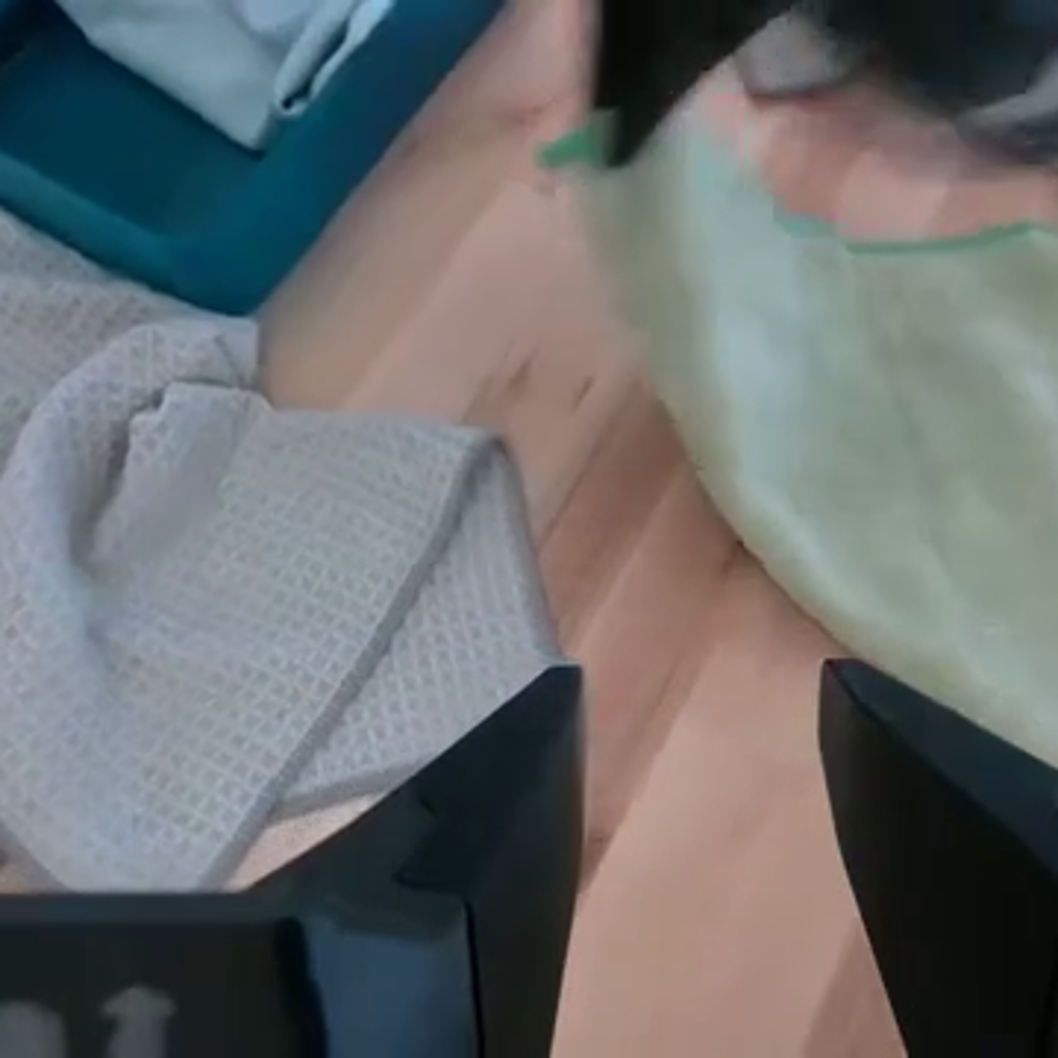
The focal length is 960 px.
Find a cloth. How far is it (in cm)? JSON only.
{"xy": [95, 612], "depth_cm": 32.8}
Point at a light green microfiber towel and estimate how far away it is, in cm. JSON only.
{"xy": [971, 409], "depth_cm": 39.6}
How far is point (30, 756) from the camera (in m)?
0.300
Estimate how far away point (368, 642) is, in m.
0.347
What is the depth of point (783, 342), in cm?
39.9
